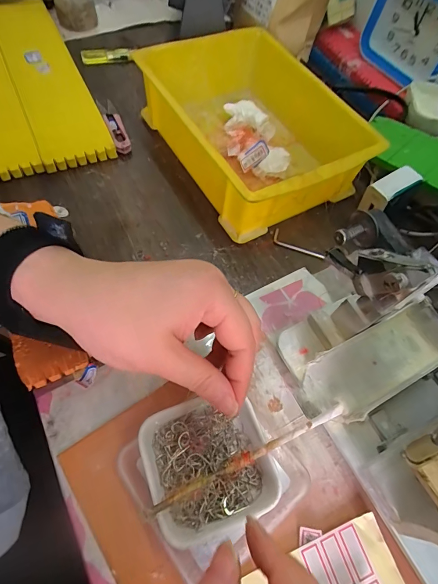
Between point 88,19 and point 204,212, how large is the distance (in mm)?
441

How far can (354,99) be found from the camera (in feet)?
1.670

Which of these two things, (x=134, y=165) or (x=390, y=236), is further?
(x=134, y=165)

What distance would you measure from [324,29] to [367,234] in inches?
19.68

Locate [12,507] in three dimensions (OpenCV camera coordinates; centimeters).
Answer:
(-18.3, 19.1, 30.1)

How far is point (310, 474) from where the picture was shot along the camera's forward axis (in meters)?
0.258

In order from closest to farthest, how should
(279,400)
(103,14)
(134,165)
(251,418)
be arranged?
1. (251,418)
2. (279,400)
3. (134,165)
4. (103,14)

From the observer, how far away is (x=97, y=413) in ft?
0.867

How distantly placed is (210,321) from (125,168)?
28.3cm

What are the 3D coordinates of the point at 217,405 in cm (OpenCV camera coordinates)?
(-0.1, 6.6, 19.8)

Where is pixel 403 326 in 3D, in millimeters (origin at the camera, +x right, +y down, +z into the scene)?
(165, 31, 304)

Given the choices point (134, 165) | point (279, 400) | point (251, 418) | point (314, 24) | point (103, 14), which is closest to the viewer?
point (251, 418)

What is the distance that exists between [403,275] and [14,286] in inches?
8.11

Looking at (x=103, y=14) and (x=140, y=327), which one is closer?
(x=140, y=327)

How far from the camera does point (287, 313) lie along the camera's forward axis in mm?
324

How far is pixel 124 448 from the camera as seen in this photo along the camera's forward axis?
9.90 inches

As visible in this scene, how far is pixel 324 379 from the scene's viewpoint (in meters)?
0.273

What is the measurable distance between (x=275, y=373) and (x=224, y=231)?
6.13 inches

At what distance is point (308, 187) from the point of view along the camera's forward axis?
0.312 metres

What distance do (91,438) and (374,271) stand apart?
231 mm

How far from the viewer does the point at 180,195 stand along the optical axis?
0.383m

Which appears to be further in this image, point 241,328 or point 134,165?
point 134,165

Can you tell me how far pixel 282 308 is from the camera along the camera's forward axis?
326mm
